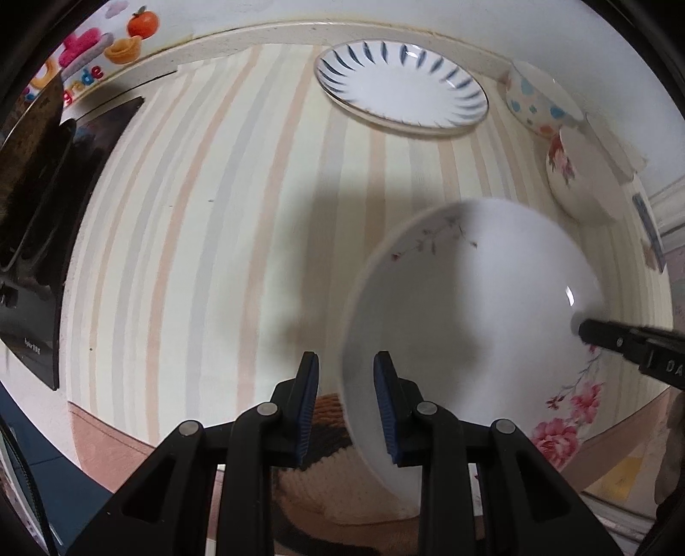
Quick one: depth of point 142,418?
1) 14.7 centimeters 2) 27.4 centimeters
=> 1
Which of point 433,90 and point 219,397 is at the greater distance from the camera?
1) point 433,90 2) point 219,397
=> 1
In this picture, how far from the camera is point 261,100?
1) 2.6 centimeters 2) 10.5 centimeters 3) 5.2 centimeters 4) 21.4 centimeters
=> 4
Can you tell how far point 311,227 is from the camera?
1) 12.4 centimeters 2) 18.6 centimeters
=> 2
distance camera point 166,208
1) 18.5 centimeters 2) 6.3 centimeters 3) 10.8 centimeters
=> 1
Is it more than 40 centimeters from the camera to point 359,192?
1) No 2) Yes
=> 1
Q: distance between point 142,418 and point 311,227?
1) 20.9 centimeters 2) 12.0 centimeters
=> 1
